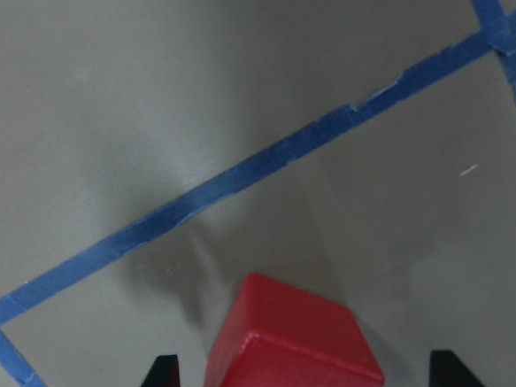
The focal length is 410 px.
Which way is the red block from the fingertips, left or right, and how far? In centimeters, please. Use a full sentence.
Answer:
The sideways correction needed to align the end effector with the red block is 0.5 cm to the left.
